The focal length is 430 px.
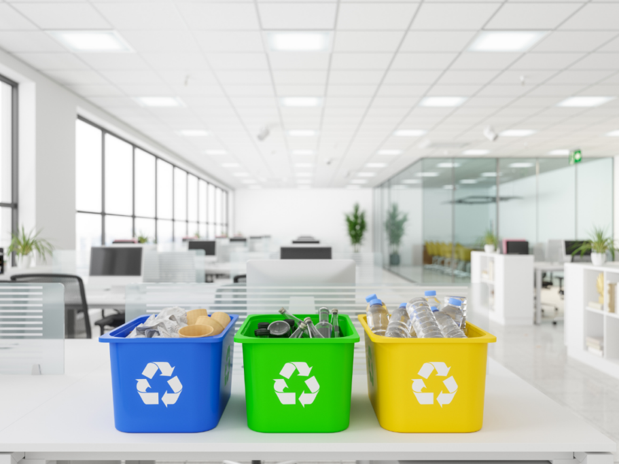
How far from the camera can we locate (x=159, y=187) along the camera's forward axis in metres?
9.10

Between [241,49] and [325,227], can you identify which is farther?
[325,227]

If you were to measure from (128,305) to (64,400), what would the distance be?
367 millimetres

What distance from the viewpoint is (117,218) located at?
23.3ft

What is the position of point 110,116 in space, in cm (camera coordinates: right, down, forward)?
(-286, -166, 617)

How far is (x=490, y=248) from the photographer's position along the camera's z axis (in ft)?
20.7

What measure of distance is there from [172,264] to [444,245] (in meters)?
6.20

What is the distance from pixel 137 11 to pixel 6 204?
266cm

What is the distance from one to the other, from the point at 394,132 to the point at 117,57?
4.35 metres

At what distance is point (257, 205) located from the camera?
1579 centimetres

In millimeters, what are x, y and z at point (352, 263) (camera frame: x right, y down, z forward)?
(158, 116, 1593)

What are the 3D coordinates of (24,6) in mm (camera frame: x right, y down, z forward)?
(-2110, -1671, 3173)

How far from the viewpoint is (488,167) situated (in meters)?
9.46

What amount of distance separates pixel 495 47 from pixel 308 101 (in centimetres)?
228

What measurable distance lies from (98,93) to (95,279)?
273 cm

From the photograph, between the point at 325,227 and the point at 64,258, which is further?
the point at 325,227

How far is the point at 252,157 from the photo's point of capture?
30.3 ft

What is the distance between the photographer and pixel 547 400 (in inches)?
45.7

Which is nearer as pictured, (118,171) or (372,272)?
(372,272)

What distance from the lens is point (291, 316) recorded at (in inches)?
45.5

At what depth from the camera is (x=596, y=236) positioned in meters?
4.21

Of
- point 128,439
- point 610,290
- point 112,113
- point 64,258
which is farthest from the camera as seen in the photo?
point 112,113

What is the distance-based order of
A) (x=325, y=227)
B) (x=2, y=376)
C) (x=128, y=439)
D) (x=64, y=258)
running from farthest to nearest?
1. (x=325, y=227)
2. (x=64, y=258)
3. (x=2, y=376)
4. (x=128, y=439)
